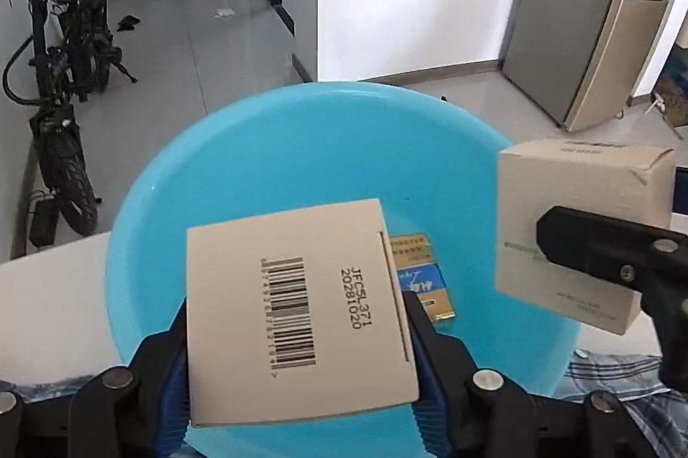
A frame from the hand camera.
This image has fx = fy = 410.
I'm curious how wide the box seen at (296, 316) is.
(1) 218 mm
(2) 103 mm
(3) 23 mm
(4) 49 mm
4
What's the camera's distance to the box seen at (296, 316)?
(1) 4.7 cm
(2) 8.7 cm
2
